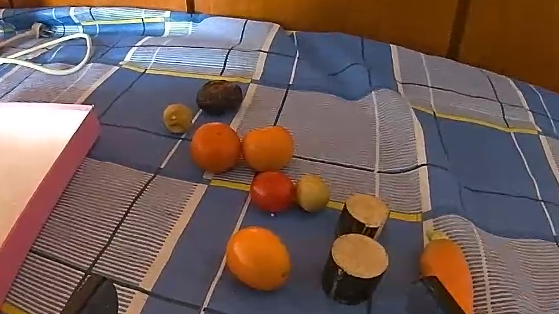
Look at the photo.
1. Is the red tomato at (272, 191) narrow enough to fit between fingers that open to 2 centimeters?
no
2. Should the carrot be slid right or left to be centred horizontally, assuming the camera doesn't move?
left
3. In the photo, is the carrot further right or further left than the red tomato at (272, 191)?
right
4. does moving the pink-rimmed white tray at (46, 181) to the dark avocado mean bringing it closer to the camera or farther from the camera?
farther
5. Which way, up or down in the image, would the pink-rimmed white tray at (46, 181) have to slide to end up at the carrot?
down
6. To get the pink-rimmed white tray at (46, 181) onto the dark avocado, is the required image direction down or up?
up
7. To bring the red tomato at (272, 191) to the pink-rimmed white tray at (46, 181), should the robot move it toward the left or the right side of the image?
left
